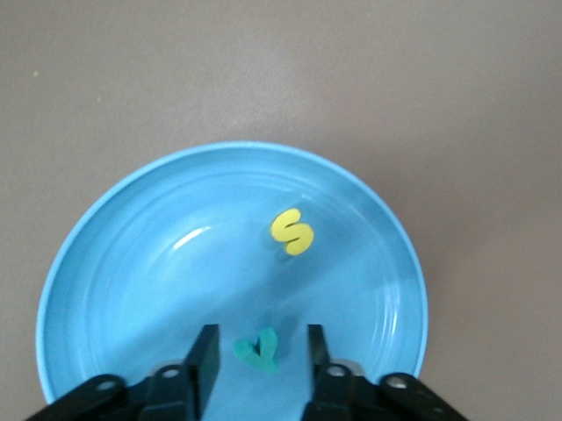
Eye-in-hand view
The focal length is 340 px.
[request] Q: in the end effector's frame, how should the end effector translate to align with the blue plate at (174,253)?
[A] left: 49 millimetres and up: 39 millimetres [B] right: 49 millimetres and down: 39 millimetres [C] right: 49 millimetres and up: 39 millimetres [D] left: 49 millimetres and down: 39 millimetres
[reply] [A] left: 49 millimetres and up: 39 millimetres
[request] In this picture, how far from the camera is the blue plate?
[A] 326 millimetres [B] 57 millimetres [C] 183 millimetres [D] 102 millimetres
[reply] [C] 183 millimetres
